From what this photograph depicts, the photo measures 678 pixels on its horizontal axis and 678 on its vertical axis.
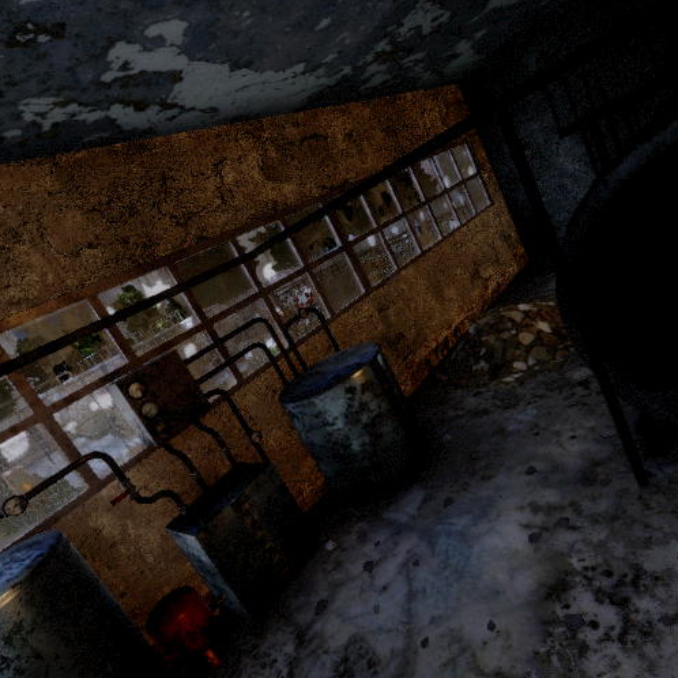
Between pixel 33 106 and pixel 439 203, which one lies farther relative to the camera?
pixel 439 203

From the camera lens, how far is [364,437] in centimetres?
693

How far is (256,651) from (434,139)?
257 inches

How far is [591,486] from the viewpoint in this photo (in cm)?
526

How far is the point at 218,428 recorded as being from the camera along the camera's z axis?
23.7ft

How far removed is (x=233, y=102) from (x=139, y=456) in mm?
5960

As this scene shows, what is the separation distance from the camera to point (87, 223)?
256 inches

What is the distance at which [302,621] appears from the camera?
18.6 ft

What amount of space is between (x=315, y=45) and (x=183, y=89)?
2.25 meters

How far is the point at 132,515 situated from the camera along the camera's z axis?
6.18 meters

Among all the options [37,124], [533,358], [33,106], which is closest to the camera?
[33,106]

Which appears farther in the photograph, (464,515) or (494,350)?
(494,350)

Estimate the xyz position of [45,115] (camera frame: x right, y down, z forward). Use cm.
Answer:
(-345, -264, 536)

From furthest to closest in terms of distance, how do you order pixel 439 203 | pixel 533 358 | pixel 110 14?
pixel 439 203 → pixel 533 358 → pixel 110 14

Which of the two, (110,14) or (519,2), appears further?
(519,2)

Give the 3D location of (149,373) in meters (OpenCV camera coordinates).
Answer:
(-2.64, 0.49, 6.26)

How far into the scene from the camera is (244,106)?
8001 mm

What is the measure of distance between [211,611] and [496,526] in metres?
3.96

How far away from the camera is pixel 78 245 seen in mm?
6366

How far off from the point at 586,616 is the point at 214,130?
8998mm

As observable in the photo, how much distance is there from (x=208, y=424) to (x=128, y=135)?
4.65 m

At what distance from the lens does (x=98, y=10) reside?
13.6 feet

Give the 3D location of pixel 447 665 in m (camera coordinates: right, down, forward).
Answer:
(1.07, 3.20, 4.21)
